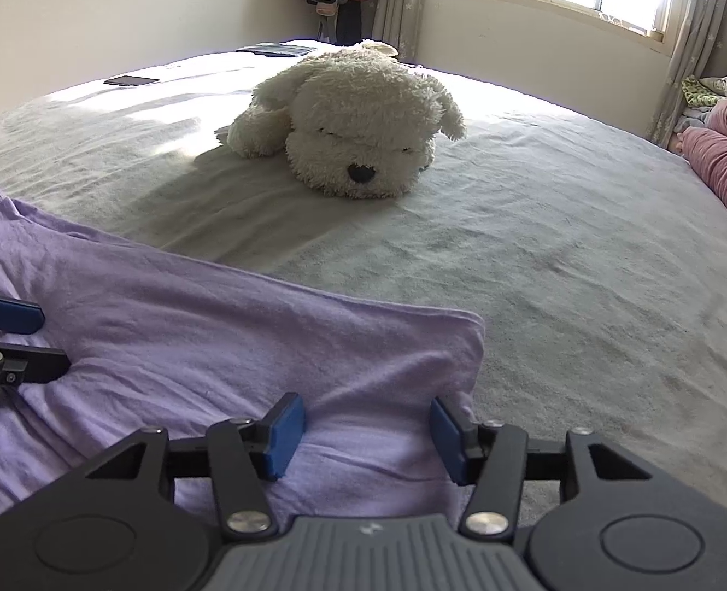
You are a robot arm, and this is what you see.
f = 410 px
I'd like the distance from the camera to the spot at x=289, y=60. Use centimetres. 105.9
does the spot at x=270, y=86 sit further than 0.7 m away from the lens no
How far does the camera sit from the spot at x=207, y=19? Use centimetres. 154.8
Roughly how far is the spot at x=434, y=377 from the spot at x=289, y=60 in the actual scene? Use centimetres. 118.2
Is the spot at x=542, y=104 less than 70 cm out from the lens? no
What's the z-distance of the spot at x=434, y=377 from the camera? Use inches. 6.6
